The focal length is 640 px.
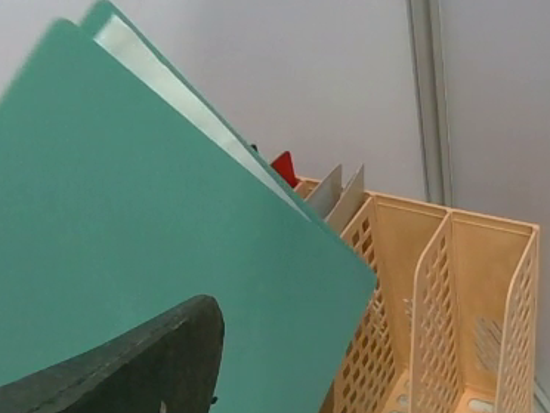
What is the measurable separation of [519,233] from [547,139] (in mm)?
98

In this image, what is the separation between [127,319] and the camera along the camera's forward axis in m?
0.324

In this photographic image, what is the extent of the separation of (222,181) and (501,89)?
1.258 feet

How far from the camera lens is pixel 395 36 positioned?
2.471ft

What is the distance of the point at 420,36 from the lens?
2.430 feet

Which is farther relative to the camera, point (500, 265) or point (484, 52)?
point (484, 52)

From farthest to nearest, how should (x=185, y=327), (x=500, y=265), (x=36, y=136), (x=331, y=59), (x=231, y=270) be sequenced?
(x=331, y=59)
(x=500, y=265)
(x=231, y=270)
(x=36, y=136)
(x=185, y=327)

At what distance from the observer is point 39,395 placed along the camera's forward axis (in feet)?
0.308

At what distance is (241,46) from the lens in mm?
726

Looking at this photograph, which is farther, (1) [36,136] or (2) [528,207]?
(2) [528,207]

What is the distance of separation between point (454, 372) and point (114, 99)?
49.8 centimetres

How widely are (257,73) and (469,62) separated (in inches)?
9.34

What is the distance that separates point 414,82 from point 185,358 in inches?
28.05

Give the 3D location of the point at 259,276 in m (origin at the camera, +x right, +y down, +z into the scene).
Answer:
(-0.007, 0.040, 0.374)

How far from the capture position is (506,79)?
0.603m

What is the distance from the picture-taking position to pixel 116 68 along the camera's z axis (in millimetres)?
300

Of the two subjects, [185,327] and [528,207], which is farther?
[528,207]

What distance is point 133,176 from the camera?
0.316 meters

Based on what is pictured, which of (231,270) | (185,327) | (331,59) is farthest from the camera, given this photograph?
(331,59)

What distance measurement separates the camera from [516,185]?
64.1cm

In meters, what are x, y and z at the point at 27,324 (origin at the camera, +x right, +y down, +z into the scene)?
(-0.102, 0.050, 0.293)

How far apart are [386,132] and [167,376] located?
0.733 m

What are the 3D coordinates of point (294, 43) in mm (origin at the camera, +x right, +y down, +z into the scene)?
(25, -182, 735)
